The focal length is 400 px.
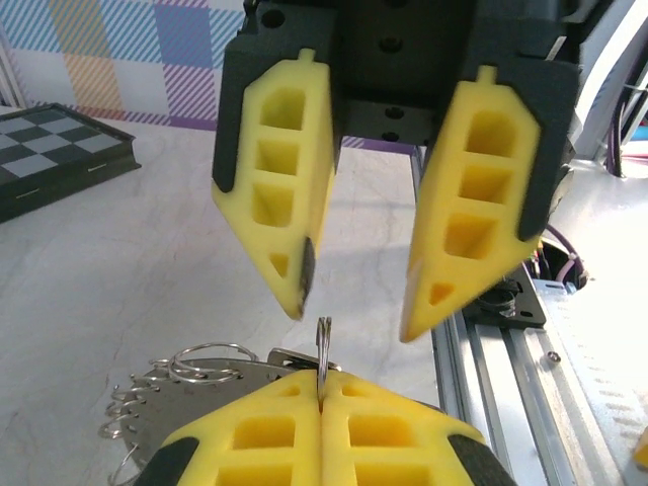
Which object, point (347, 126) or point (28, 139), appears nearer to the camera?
point (347, 126)

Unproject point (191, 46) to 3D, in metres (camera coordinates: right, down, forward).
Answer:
(-0.203, -0.318, 0.633)

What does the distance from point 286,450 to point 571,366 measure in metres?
0.34

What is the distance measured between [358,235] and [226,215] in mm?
344

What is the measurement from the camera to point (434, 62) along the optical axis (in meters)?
0.11

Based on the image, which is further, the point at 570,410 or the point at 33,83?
the point at 33,83

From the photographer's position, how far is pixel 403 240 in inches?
17.14

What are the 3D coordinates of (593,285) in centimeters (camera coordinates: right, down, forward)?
(28.0, 4.1, 39.9)

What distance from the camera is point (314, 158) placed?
96 mm

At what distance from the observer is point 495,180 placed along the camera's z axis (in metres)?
0.09

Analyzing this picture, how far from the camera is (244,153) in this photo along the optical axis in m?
0.10

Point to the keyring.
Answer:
(323, 349)

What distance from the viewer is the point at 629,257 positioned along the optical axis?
0.44 m

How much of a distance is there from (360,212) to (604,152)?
1.494 ft

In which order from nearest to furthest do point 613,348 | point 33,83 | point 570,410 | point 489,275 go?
point 489,275 → point 570,410 → point 613,348 → point 33,83

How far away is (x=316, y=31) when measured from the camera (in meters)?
0.10

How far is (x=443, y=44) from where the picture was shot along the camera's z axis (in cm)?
10.6

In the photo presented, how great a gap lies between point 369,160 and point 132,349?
414 mm
